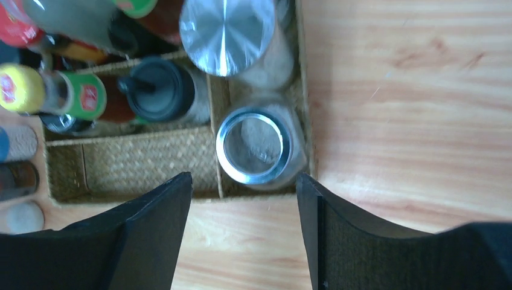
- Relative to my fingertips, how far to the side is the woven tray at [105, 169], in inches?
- About 8.7in to the left.
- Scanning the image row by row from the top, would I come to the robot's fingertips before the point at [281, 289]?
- Yes.
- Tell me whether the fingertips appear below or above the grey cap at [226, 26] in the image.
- The fingertips appear below the grey cap at [226, 26] in the image.
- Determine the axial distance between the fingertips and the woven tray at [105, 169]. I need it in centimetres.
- Around 14.4cm to go.
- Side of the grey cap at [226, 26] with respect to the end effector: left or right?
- Left, judging by the image.
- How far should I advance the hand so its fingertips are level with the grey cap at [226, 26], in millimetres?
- 91mm forward.
